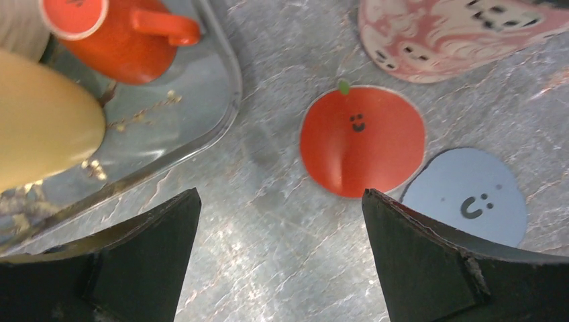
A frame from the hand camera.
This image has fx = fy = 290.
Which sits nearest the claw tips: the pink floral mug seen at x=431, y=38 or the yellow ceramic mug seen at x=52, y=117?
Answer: The pink floral mug.
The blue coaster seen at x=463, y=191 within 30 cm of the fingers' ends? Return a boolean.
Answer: True
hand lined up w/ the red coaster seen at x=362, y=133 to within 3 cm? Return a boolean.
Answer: False
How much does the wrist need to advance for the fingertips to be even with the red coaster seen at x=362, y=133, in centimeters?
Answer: Roughly 6.0 cm.
